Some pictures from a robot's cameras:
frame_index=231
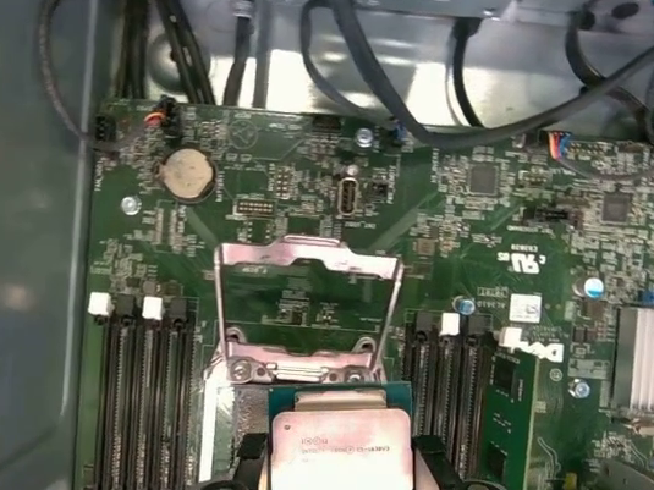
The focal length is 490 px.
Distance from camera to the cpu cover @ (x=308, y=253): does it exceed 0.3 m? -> No
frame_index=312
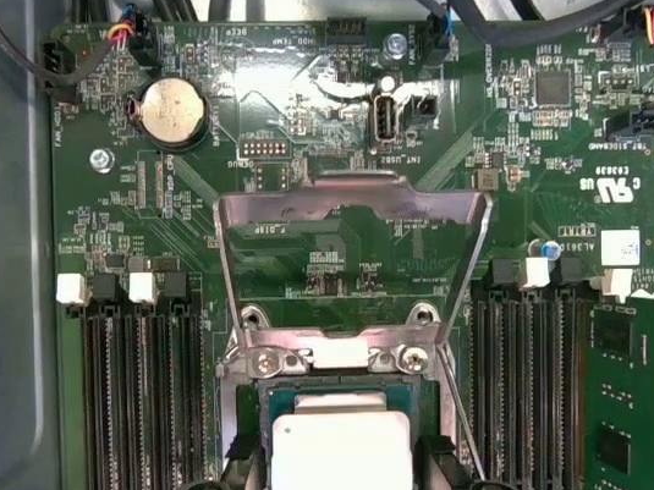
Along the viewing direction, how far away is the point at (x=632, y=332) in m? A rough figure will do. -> 0.14 m
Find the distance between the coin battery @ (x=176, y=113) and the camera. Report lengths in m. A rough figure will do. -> 0.15 m
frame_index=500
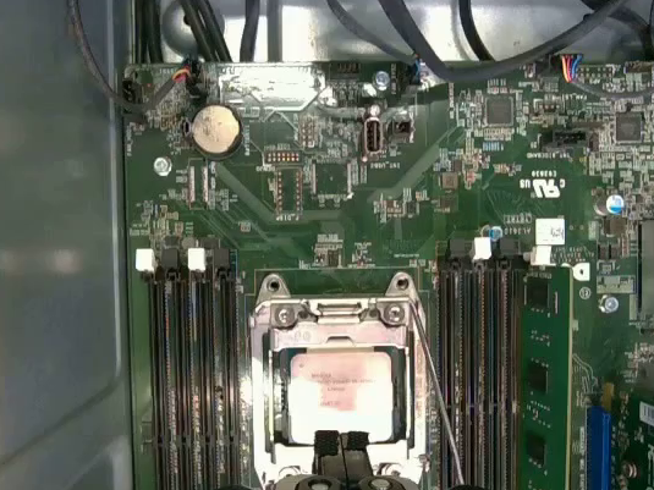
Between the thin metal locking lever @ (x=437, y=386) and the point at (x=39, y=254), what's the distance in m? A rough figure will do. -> 0.16 m
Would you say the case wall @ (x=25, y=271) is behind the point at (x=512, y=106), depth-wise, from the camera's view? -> No
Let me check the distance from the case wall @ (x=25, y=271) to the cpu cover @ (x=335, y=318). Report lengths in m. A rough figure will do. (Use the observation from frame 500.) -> 0.12 m
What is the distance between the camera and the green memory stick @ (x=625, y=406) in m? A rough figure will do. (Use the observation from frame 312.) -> 0.14 m
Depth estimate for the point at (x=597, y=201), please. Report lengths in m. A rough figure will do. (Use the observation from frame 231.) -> 0.21 m
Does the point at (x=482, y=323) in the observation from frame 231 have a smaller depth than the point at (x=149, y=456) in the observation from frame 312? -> No
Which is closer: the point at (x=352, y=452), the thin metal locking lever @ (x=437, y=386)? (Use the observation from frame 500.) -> The point at (x=352, y=452)
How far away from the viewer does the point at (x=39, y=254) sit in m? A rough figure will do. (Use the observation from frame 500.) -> 0.14 m
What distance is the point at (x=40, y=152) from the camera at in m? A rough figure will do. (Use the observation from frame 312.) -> 0.15 m
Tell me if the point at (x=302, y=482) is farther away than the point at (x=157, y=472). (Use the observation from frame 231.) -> No
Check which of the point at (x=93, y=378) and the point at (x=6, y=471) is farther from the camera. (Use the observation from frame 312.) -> The point at (x=93, y=378)
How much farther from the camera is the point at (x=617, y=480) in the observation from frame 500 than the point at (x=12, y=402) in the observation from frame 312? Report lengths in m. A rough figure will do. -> 0.07 m
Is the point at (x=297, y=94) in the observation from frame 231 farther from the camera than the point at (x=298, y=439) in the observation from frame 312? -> Yes
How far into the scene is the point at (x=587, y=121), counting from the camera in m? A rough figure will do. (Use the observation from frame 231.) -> 0.22 m
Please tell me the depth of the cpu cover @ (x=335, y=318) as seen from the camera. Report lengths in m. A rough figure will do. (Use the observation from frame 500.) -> 0.20 m
